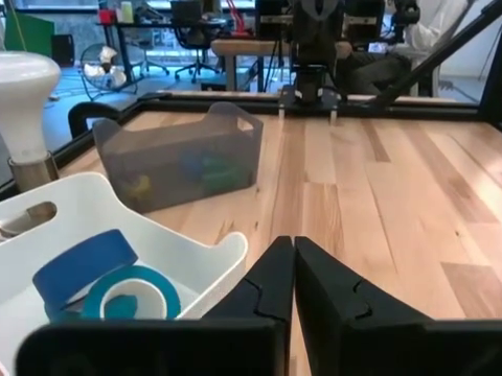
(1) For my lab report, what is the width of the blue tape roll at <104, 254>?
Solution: 2.6 centimetres
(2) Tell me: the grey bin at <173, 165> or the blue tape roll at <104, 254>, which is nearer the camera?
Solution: the blue tape roll
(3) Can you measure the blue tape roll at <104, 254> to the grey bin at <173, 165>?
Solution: 16.7 centimetres
